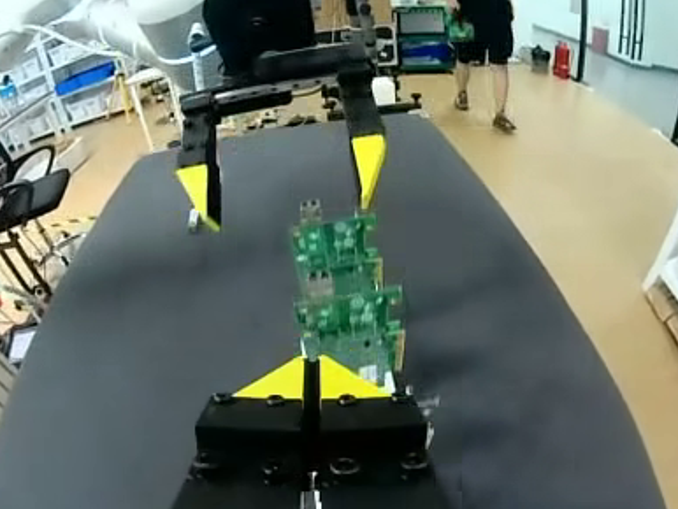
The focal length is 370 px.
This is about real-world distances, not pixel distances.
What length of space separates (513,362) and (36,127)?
5.267m

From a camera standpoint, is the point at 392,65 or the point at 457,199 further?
the point at 392,65

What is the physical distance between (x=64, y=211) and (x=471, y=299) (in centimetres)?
282.8

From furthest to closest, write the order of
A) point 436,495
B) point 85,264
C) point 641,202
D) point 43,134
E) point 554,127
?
point 43,134
point 554,127
point 641,202
point 85,264
point 436,495

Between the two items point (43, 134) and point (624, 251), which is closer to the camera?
point (624, 251)

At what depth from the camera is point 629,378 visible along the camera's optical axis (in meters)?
0.935

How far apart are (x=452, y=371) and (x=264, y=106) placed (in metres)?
0.278

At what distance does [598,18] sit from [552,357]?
14.262 ft

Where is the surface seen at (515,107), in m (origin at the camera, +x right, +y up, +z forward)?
(1.452, 1.170, 2.617)

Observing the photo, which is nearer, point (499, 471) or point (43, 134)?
point (499, 471)

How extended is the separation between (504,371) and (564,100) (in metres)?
3.399

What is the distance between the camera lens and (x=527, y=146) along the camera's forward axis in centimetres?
211.9

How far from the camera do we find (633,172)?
1804 millimetres

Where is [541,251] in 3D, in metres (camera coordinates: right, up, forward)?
(0.878, -0.001, 1.442)

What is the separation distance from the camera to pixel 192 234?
1.722 feet

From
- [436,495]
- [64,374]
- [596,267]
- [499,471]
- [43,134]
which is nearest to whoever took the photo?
[436,495]

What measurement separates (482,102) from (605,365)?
2.942 m

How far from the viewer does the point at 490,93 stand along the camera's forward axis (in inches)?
112.86

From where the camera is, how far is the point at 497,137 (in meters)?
2.244

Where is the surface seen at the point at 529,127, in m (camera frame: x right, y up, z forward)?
(1.393, 0.899, 2.332)

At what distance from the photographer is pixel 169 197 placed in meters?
0.616

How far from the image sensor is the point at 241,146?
2.430 ft

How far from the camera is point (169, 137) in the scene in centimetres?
275.5
